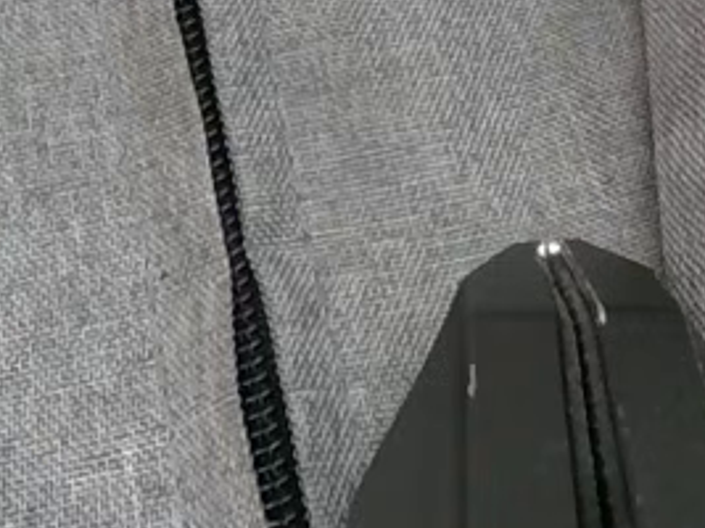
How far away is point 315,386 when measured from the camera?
3.77 inches

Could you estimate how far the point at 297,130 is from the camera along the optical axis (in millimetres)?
109

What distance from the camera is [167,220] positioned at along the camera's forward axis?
10.7 centimetres

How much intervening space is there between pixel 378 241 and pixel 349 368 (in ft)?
0.04

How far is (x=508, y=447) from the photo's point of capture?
0.221 feet

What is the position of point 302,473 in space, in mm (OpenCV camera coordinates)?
(-4, 18, 92)

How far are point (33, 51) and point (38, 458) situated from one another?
47 mm

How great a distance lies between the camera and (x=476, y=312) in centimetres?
7.9

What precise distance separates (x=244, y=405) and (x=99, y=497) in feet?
0.05

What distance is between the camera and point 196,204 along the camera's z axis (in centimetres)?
10.7

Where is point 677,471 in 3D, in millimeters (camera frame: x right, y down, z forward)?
(21, 13, 65)

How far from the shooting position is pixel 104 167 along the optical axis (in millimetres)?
111

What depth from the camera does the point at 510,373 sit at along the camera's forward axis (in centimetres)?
7.3

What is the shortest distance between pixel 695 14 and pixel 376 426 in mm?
50

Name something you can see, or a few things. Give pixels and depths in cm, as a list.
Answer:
- black zipper (191, 46): 11.5 cm
